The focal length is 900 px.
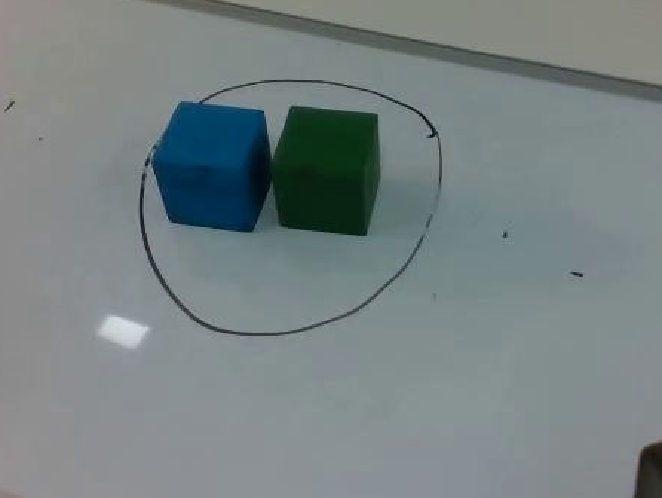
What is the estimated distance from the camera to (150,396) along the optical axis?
44.4 cm

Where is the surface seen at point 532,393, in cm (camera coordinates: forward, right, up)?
(43.2, 9.7, -6.9)

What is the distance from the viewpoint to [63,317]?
18.93 inches

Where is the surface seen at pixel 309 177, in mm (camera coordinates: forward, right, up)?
(475, -11, 37)

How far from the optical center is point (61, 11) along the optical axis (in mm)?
674

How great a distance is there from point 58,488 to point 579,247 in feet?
0.96

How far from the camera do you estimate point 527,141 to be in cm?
55.2

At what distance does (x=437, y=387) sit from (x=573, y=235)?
0.13m

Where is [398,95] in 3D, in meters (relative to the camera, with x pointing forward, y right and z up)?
(0.589, 0.044, 0.100)

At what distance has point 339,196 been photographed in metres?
0.48

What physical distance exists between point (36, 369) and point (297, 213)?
0.514 feet

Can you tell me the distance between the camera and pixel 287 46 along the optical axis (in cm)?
63.2

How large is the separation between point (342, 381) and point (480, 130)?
20.3cm

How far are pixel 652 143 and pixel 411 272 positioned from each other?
7.07 inches

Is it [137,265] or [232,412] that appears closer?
[232,412]

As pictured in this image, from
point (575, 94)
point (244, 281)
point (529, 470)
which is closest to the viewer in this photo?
point (529, 470)

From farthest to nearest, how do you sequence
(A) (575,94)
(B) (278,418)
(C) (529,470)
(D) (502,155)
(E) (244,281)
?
(A) (575,94) → (D) (502,155) → (E) (244,281) → (B) (278,418) → (C) (529,470)

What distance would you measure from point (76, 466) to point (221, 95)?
0.889 ft

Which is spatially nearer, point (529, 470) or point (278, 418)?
point (529, 470)

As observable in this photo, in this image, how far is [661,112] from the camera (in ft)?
1.85

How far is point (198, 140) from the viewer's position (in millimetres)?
490

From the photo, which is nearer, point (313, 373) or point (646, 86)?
point (313, 373)

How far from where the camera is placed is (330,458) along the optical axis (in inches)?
16.35
